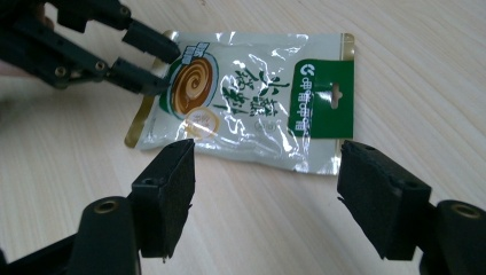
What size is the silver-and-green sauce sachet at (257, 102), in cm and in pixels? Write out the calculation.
Physical size: about 18.4 cm
Opposite edges: (142, 100), (353, 104)
Size in the image = sqrt((353 - 142)^2 + (104 - 100)^2) = 211 px
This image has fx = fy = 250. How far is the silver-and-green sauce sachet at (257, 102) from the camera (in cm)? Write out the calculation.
Depth = focal length * physical size / size in the image = 250 * 18.4 / 211 = 21.8 cm
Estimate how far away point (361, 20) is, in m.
0.240
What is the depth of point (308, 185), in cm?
19.0
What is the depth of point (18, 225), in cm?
21.1
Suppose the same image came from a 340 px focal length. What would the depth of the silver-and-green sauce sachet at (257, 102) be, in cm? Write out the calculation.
Depth = focal length * physical size / size in the image = 340 * 18.4 / 211 = 29.6 cm
